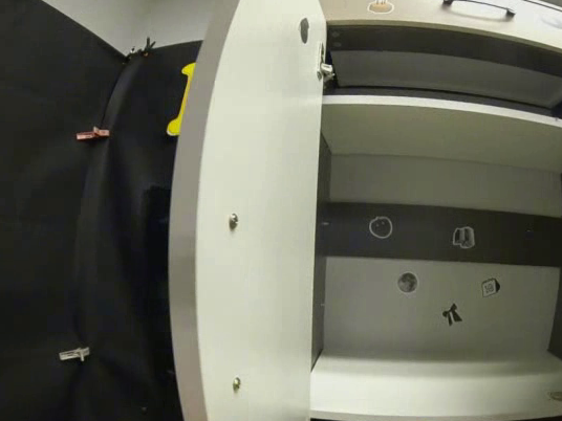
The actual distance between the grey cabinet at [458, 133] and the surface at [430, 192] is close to 182 mm.
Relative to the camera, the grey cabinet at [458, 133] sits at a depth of 468 mm.
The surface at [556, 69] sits 387 mm from the camera.
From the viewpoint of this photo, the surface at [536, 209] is 554 mm away.
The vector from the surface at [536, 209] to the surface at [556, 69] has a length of 343 mm.
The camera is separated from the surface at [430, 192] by 618 mm.
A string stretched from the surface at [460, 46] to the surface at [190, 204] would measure 524 mm.
